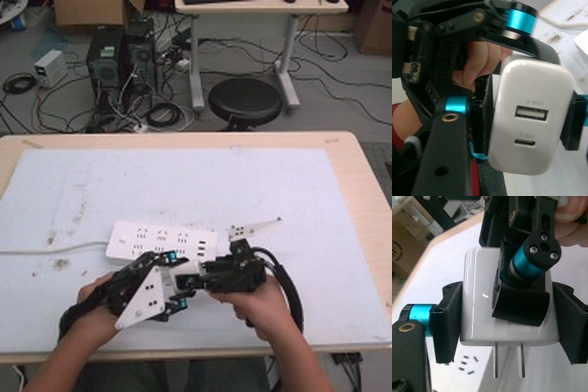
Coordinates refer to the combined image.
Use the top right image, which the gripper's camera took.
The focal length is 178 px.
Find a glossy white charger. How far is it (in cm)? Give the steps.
Position in the image: (528, 122)
Edge pixels: (519, 173), (541, 61)
Apparent size = √((541 - 519)² + (173 - 61)²) = 114 px
Real size ≈ 5.7 cm
Distance from the camera = focal length × real size / apparent size = 178 × 5.7 / 114 = 8.9 cm
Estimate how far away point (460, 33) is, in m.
0.119
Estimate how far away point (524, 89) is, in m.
0.080
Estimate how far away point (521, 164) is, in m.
0.090
